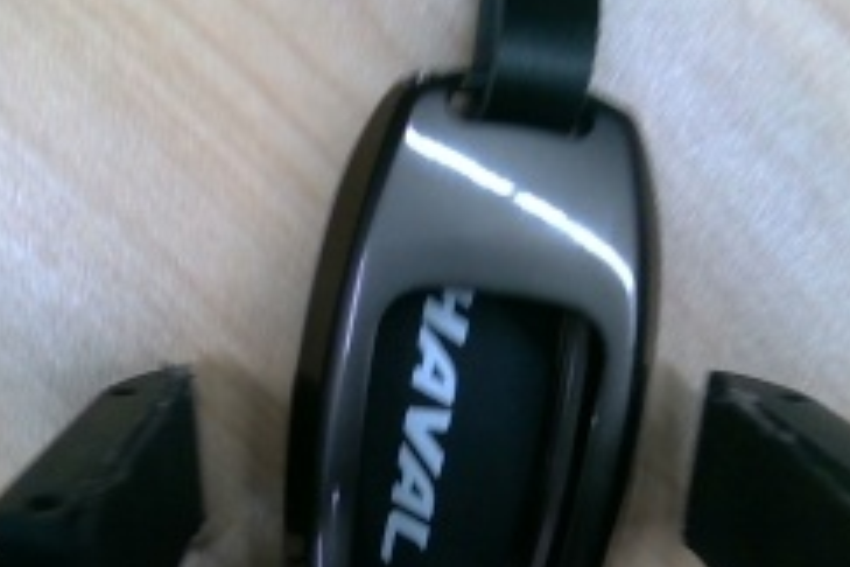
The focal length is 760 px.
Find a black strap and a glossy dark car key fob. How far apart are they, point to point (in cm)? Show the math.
Black strap: pixel (526, 85), depth ≈ 7.9 cm
Glossy dark car key fob: pixel (480, 313), depth ≈ 9.0 cm
Difference across the image ≈ 2.3 cm
Depth difference = 9.0 - 7.9 = 1.1 cm
Total distance = √(difference across the image² + depth difference²) = √(2.3² + 1.1²) = 2.5 cm
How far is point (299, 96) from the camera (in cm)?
9.3
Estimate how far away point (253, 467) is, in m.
0.10
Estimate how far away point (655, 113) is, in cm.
9.5
